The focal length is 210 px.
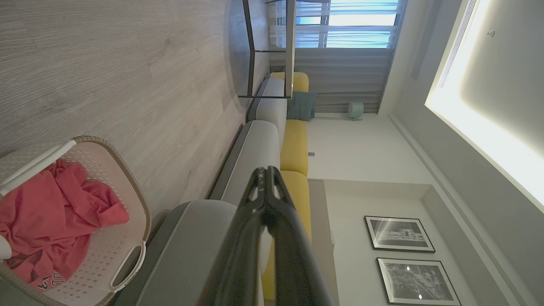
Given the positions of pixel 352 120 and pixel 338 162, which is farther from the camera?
pixel 352 120

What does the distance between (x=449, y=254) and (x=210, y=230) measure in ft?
9.204

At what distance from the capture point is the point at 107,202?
17.38 inches

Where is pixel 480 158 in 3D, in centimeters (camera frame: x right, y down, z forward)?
(240.2, 15.5, 226.1)

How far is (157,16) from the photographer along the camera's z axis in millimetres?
711

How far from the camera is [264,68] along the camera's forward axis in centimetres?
307.4

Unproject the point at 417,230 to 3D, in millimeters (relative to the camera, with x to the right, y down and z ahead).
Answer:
(1780, 1026, 2431)

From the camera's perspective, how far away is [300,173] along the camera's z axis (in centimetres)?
225.9

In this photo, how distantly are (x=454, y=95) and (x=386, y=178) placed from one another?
1515 mm

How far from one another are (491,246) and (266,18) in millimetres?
3909

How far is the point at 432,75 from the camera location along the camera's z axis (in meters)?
3.122

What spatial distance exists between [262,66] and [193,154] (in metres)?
2.257

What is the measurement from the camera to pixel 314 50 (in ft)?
12.423

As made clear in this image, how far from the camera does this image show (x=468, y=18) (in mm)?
2458

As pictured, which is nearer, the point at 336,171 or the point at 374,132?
the point at 336,171

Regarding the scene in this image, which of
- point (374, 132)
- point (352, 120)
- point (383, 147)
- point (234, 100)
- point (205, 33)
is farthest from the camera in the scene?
point (352, 120)

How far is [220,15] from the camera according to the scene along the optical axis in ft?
4.265

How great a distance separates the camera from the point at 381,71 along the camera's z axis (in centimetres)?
384.9

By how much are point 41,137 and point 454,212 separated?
128.50 inches

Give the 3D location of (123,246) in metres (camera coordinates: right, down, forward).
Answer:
(-0.332, 0.228, 0.454)

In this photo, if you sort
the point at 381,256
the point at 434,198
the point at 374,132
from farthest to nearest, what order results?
the point at 374,132 > the point at 434,198 > the point at 381,256

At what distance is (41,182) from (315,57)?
409.0cm

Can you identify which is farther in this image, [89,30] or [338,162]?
[338,162]
